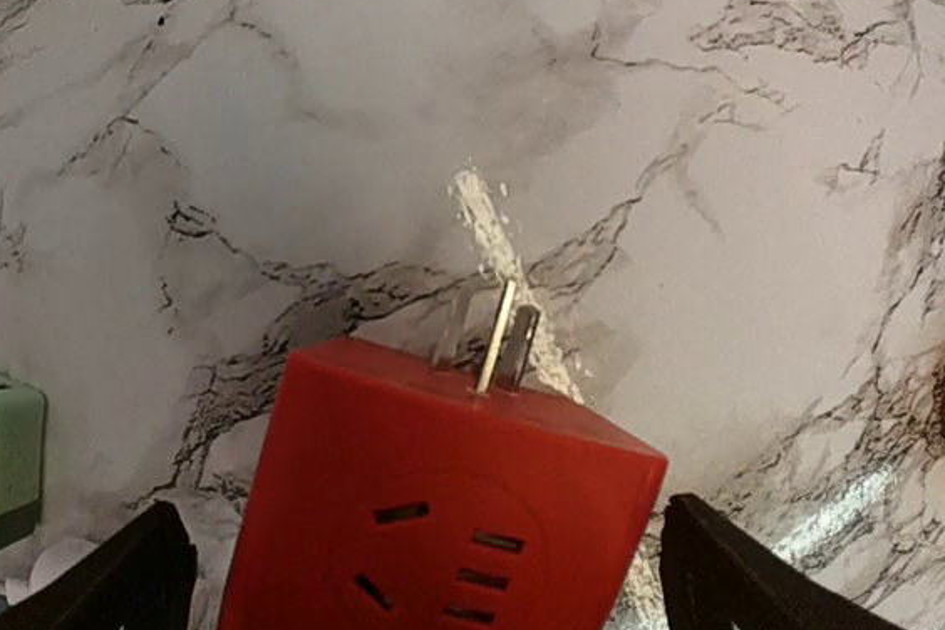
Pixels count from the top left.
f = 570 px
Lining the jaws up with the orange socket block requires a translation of 0.001 m to the left and 0.024 m up.
